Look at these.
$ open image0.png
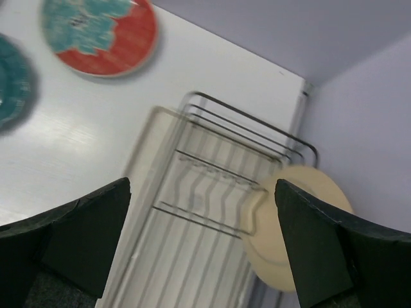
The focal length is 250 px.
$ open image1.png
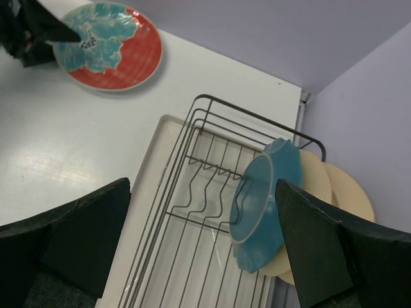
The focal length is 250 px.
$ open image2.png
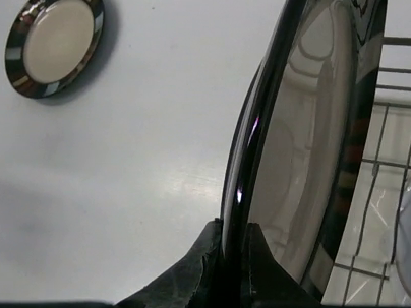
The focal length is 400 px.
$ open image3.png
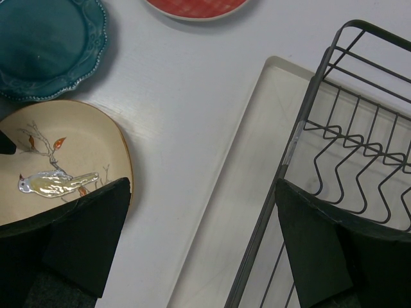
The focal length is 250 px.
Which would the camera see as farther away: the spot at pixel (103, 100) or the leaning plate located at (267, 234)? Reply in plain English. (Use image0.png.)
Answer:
Of the spot at pixel (103, 100) and the leaning plate located at (267, 234), the more distant from the viewpoint is the spot at pixel (103, 100).
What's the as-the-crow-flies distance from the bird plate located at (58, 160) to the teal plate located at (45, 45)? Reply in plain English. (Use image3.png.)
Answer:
In the real scene, the bird plate located at (58, 160) and the teal plate located at (45, 45) are separated by 165 mm, point to point.
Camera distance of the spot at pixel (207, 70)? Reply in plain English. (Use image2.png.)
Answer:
Judging by eye, the spot at pixel (207, 70) is 576 mm from the camera.
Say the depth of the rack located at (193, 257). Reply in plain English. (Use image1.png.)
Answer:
Along the camera's viewing axis, the rack located at (193, 257) is 444 mm out.
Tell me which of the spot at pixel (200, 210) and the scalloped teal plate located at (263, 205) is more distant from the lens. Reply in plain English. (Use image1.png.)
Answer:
Seen from the camera, of the spot at pixel (200, 210) and the scalloped teal plate located at (263, 205) the further one is the spot at pixel (200, 210).
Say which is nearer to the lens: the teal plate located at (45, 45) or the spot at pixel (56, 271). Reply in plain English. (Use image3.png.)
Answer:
Between the teal plate located at (45, 45) and the spot at pixel (56, 271), the one that comes first in depth is the spot at pixel (56, 271).
